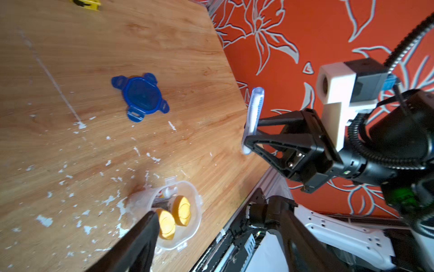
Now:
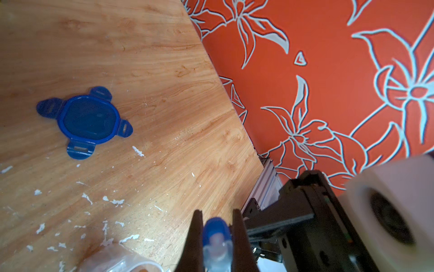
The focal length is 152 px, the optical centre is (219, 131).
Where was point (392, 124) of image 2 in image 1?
hidden
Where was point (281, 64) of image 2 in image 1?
[292, 72]
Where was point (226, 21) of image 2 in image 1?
[245, 34]
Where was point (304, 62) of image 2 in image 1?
[311, 71]
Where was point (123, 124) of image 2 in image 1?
[163, 103]
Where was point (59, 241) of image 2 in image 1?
[118, 175]
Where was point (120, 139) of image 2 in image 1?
[160, 114]
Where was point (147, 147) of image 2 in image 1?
[178, 124]
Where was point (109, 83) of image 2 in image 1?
[156, 72]
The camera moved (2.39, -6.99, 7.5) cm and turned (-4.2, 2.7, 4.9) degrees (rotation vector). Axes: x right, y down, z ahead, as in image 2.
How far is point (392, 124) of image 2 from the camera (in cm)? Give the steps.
In image 1: hidden, so can't triangulate
Estimated depth: about 42.0 cm
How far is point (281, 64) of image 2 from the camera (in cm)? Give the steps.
In image 1: (292, 72)
Lens distortion: small, but non-square pixels can throw off triangulation
Estimated depth: about 51.8 cm
